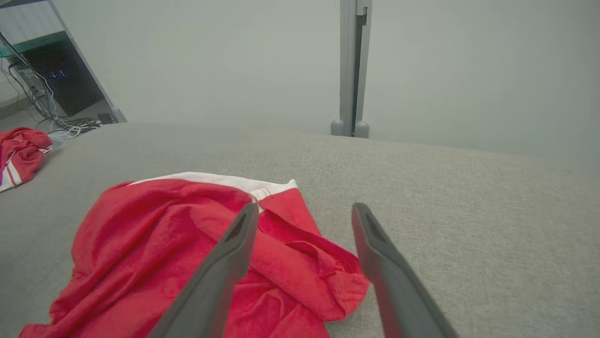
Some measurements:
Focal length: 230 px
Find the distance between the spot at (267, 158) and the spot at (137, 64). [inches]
31.5 inches
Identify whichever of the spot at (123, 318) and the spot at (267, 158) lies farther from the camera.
The spot at (267, 158)
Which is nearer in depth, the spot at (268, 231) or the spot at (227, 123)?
The spot at (268, 231)
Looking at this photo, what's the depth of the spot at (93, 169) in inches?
14.1 inches
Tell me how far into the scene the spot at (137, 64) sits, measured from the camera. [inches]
31.3 inches
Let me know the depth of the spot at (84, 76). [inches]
66.4 inches
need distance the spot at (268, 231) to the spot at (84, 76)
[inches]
92.3 inches
